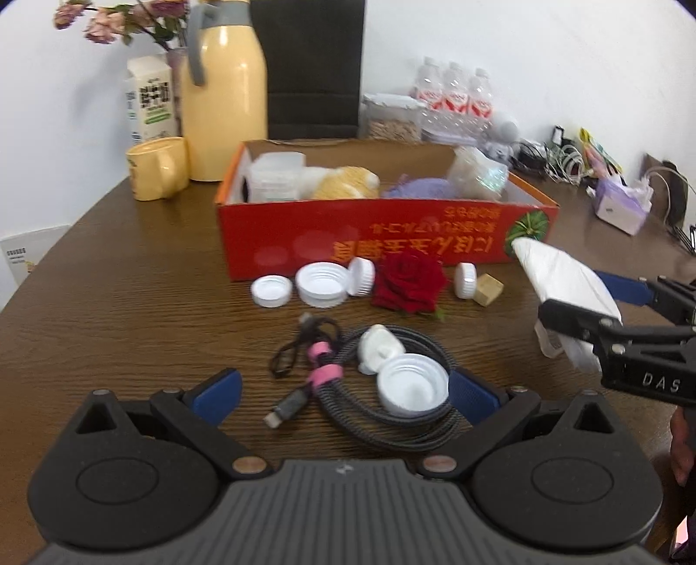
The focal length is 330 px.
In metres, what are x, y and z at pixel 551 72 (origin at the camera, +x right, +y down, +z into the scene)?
(0.535, -0.567, 0.575)

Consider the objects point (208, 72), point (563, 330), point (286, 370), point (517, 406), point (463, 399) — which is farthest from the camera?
point (208, 72)

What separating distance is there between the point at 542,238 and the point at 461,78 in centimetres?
50.8

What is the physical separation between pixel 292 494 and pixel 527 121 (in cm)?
91.5

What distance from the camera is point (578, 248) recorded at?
0.366 metres

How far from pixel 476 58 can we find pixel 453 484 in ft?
2.690

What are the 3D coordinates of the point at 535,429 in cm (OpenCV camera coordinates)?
(5.6, 4.1, 7.8)

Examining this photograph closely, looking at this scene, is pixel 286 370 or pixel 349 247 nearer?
pixel 286 370

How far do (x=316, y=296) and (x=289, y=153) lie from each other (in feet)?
0.487

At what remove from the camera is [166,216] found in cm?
36.3

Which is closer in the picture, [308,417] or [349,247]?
[308,417]

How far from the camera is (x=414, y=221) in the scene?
256 millimetres

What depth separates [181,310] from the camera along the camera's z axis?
0.768 feet

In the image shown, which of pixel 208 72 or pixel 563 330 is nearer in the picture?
pixel 563 330

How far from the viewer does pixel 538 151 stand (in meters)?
0.647

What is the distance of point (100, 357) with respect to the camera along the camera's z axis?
0.615 feet

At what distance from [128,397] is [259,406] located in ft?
0.295

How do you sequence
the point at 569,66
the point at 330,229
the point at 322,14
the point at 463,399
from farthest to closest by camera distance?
the point at 569,66 > the point at 322,14 > the point at 330,229 > the point at 463,399

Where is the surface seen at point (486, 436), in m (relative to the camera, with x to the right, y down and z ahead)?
(0.034, 0.036, 0.068)

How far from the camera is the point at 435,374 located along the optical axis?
0.182m

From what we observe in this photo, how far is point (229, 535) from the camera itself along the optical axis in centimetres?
3.8

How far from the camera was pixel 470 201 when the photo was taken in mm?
253

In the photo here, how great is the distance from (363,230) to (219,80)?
331mm
